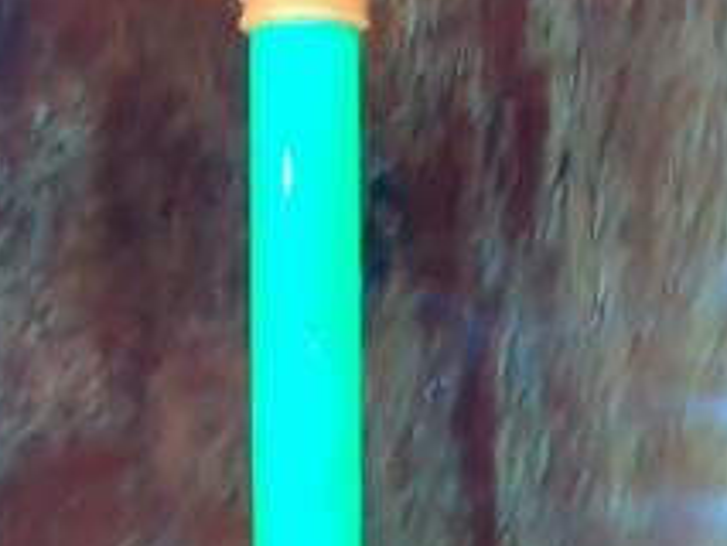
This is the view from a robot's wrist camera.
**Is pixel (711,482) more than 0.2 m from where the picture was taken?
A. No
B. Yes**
B.

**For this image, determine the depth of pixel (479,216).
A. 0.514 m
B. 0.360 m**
B.

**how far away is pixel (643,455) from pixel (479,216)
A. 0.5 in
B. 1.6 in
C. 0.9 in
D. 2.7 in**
D.

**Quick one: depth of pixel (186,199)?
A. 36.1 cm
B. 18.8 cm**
A.

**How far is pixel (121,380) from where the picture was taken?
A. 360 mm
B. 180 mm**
A.

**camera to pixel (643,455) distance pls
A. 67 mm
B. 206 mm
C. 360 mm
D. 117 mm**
C.

